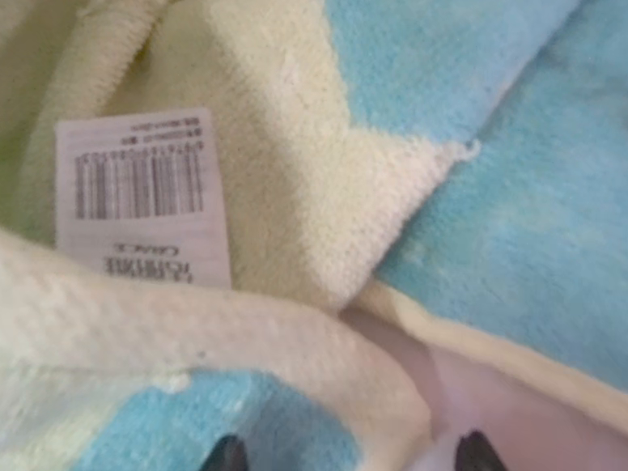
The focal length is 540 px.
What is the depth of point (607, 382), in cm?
9.4
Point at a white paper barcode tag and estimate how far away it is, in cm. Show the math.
Location: (142, 205)
Edges: (55, 211), (222, 197)
Size in pixels = √((222 − 55)² + (211 − 197)²) = 168 px
True size ≈ 3.1 cm
Depth = focal length × true size / size in pixels = 540 × 3.1 / 168 = 10.0 cm
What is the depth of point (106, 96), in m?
0.111
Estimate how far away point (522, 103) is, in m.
0.104
